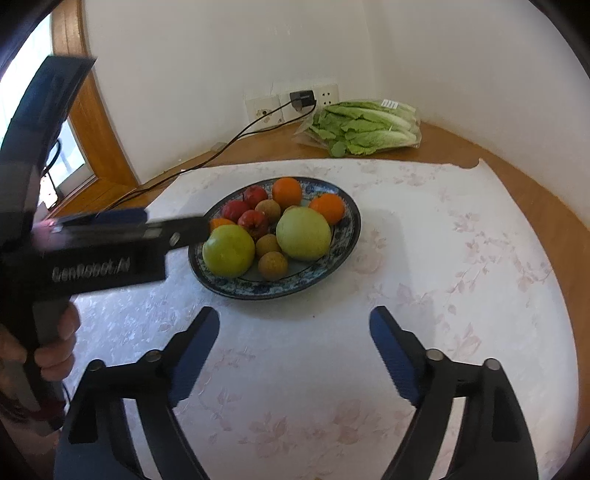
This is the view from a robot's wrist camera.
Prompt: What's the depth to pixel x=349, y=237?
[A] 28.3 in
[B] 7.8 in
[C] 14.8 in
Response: [B]

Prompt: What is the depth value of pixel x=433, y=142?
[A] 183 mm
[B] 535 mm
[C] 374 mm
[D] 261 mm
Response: [C]

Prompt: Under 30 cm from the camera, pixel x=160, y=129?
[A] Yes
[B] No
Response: [B]

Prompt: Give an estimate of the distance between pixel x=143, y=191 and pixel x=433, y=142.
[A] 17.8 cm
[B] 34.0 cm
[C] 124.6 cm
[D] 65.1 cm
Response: [D]

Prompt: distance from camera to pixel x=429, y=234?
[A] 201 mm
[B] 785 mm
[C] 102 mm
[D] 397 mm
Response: [A]

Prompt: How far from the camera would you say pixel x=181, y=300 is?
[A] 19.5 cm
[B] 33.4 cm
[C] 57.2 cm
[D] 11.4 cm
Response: [A]

